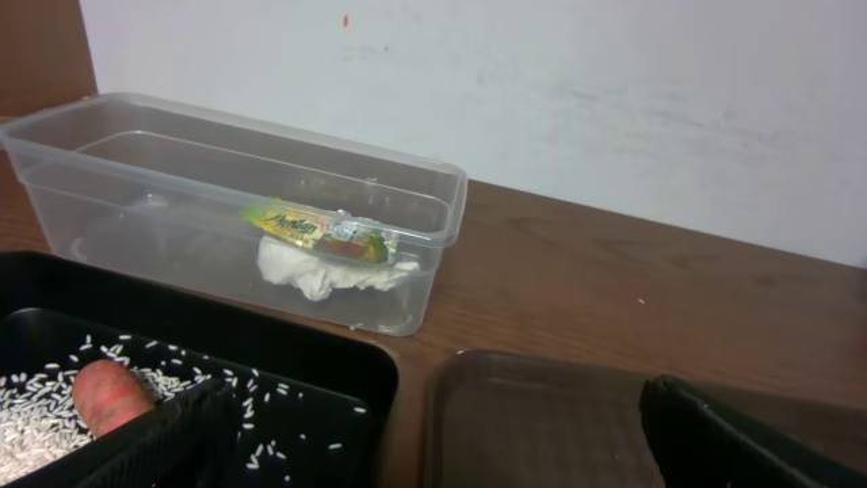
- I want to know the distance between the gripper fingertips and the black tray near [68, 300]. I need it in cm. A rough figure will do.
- 30 cm
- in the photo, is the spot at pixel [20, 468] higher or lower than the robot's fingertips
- lower
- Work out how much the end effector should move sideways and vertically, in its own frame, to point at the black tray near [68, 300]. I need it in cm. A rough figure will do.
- 24 cm to the left and 8 cm down
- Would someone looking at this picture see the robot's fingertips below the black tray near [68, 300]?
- yes
